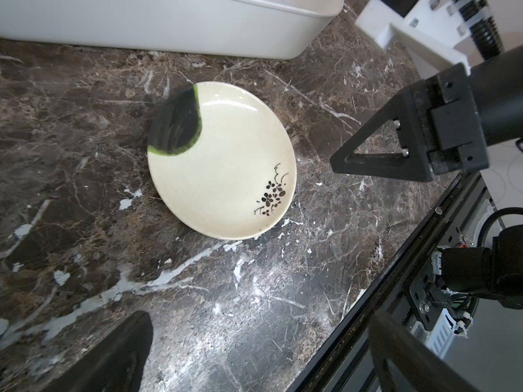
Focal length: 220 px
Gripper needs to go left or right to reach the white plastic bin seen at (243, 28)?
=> left
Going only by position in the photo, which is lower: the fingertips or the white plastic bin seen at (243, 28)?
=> the fingertips
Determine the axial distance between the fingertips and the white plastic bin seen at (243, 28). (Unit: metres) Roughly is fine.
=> 0.20
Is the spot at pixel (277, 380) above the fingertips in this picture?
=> no
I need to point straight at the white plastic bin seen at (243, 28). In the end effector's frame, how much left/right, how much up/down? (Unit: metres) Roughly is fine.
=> left: 0.01, up: 0.13
